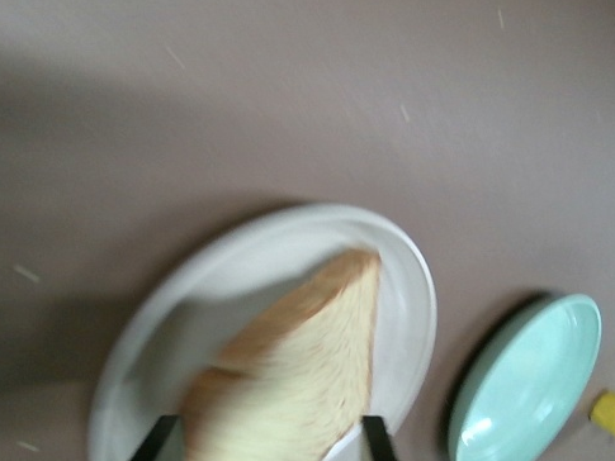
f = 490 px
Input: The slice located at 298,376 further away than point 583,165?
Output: No
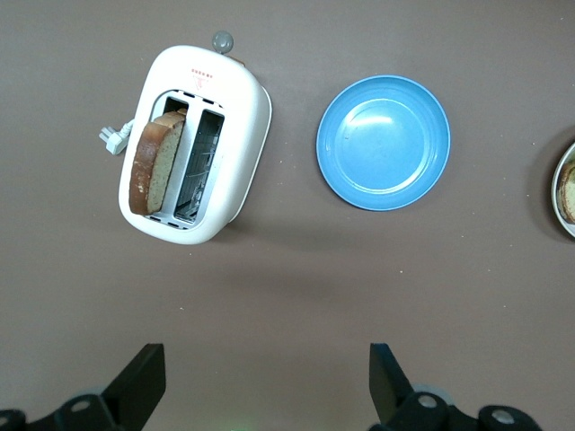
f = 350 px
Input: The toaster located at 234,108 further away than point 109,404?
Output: Yes
